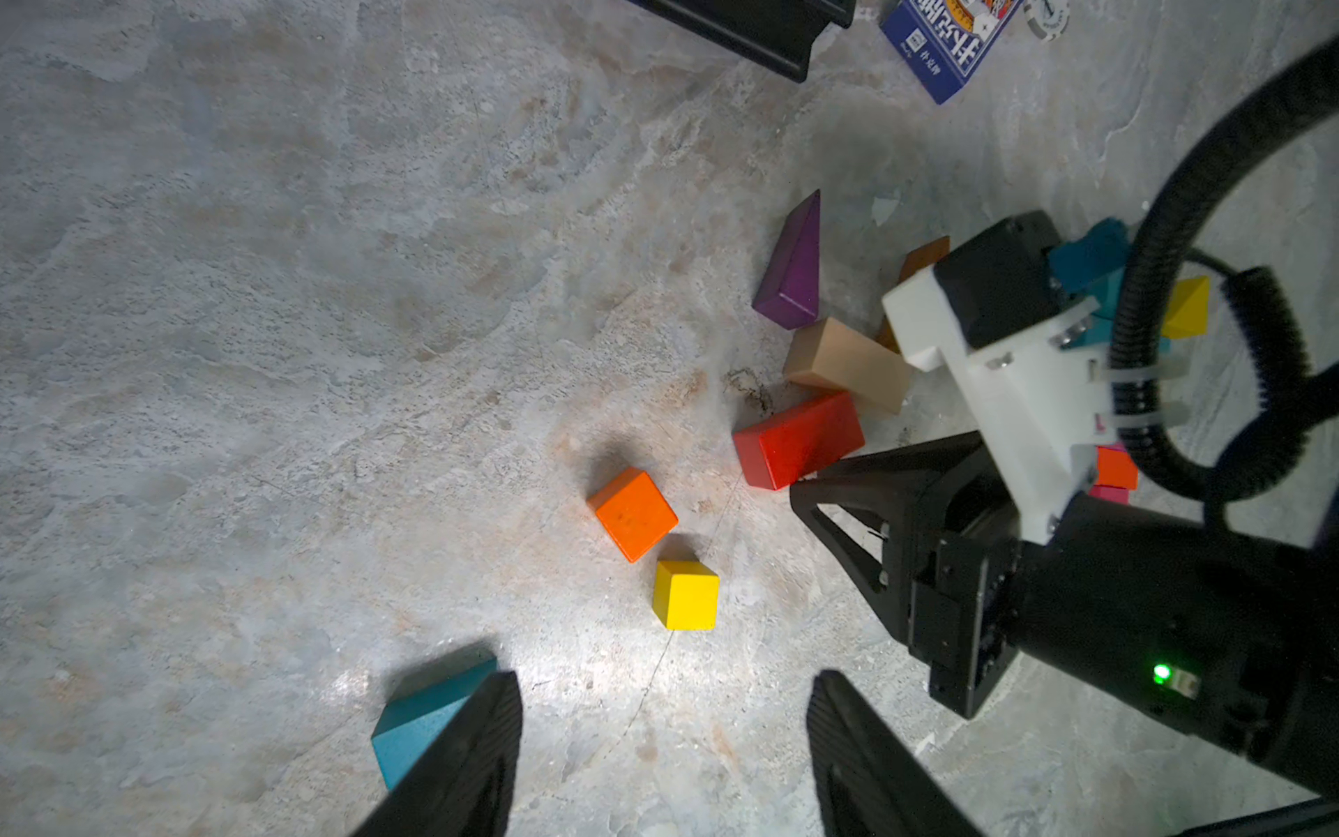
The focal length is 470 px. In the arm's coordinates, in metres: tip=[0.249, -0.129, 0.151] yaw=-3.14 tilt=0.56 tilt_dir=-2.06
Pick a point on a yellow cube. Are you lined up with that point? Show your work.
Yellow cube: pixel (685, 594)
Where the gripper would land: (578, 542)
Offset right in the picture ≈ 0.048 m
Offset up in the picture ≈ -0.022 m
Picture right, in the arm's axes = (cos(yaw), sin(yaw)) = (cos(-3.14), sin(-3.14)) = (-1.000, -0.002)
Picture up, in the arm's axes = (-sin(yaw), cos(yaw)) = (0.002, -1.000)
Move = offset right × picture right + offset up × picture up = 0.048 × (-1.000, -0.002) + (-0.022) × (0.002, -1.000) = (-0.048, 0.022) m
New position = tip + move = (0.249, -0.129) + (-0.048, 0.022) = (0.201, -0.107) m
Distance to move = √((-0.048)² + 0.022²) = 0.053 m
Lined up (within 0.02 m)? 0.053 ≥ 0.02, so no
